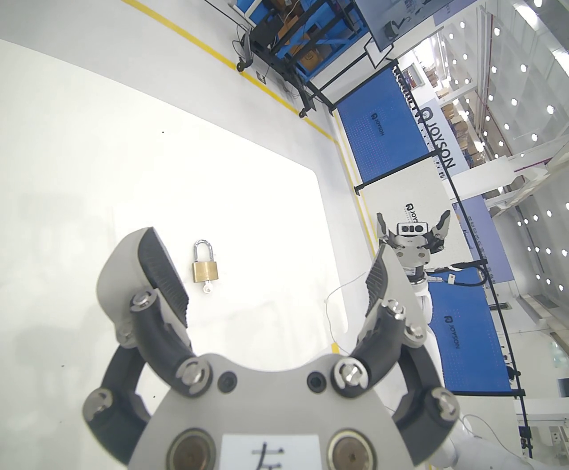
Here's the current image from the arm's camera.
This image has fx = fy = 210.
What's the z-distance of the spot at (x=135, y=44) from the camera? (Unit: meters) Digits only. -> 1.252
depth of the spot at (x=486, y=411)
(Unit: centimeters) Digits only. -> 223.2
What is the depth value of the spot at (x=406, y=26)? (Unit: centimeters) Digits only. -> 171.8
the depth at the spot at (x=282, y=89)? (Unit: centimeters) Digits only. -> 254.6
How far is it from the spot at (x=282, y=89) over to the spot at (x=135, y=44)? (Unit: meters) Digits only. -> 1.715
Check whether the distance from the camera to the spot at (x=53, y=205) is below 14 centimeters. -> nope
